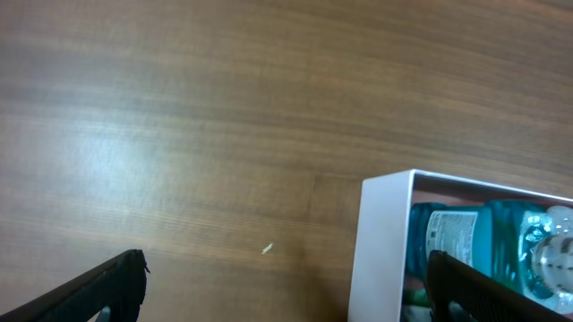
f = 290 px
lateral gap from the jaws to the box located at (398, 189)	0.091 m right
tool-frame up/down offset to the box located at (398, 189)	0.050 m down
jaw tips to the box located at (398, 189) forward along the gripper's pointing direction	0.129 m
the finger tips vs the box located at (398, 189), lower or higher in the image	lower
